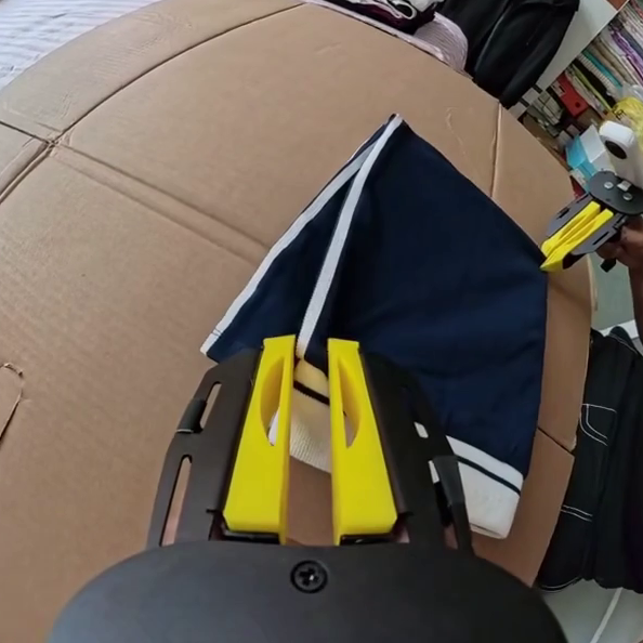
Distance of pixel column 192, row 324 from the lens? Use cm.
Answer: 26.1 cm
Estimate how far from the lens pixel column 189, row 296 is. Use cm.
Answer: 26.8 cm
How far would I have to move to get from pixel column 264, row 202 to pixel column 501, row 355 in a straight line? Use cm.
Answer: 33.8 cm
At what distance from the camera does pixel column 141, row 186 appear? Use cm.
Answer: 28.6 cm
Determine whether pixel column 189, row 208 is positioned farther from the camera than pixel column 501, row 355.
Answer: No
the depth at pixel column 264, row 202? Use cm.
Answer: 32.1 cm
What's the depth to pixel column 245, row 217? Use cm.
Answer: 30.9 cm
